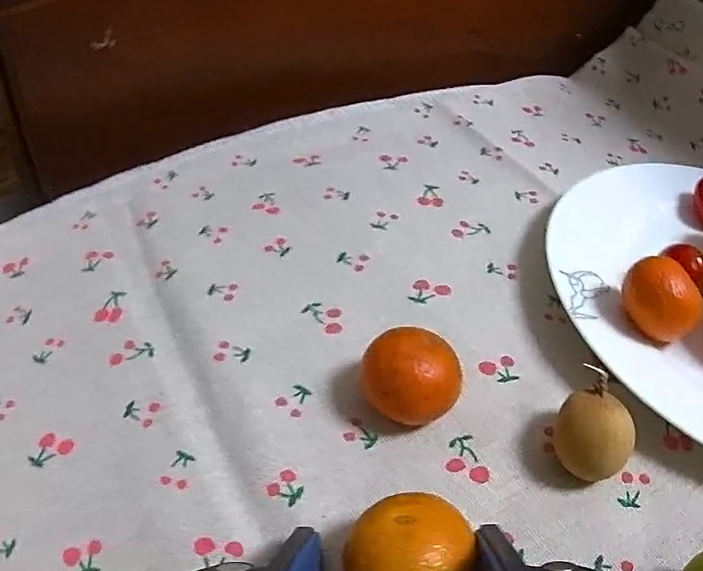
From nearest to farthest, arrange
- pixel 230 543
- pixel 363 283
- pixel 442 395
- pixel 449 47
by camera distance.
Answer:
pixel 230 543, pixel 442 395, pixel 363 283, pixel 449 47

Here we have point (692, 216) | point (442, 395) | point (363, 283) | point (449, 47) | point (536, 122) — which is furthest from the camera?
point (449, 47)

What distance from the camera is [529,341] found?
8.81 inches

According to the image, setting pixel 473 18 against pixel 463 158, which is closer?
pixel 463 158

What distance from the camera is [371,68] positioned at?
1.267 feet

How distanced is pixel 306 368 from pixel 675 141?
0.970 feet

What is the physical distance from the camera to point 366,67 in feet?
1.26

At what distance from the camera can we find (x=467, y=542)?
0.13 metres

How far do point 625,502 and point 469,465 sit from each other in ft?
0.17

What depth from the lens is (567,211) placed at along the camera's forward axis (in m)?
0.26

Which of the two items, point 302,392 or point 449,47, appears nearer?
point 302,392

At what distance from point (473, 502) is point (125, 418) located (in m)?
0.12

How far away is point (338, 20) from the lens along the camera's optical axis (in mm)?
358

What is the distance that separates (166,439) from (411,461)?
0.08 metres

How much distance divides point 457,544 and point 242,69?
31.5 cm

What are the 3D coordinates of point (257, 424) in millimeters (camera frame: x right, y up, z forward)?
(-31, -45, 196)

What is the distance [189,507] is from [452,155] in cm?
23.1

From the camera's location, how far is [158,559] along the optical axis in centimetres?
16.0

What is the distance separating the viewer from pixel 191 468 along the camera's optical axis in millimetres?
184

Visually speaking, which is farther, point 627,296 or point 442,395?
point 627,296

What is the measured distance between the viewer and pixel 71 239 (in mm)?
275

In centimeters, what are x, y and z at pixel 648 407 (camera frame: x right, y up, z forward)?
(10.4, -4.0, 19.5)

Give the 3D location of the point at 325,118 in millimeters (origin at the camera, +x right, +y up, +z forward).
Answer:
(-16, 99, 353)
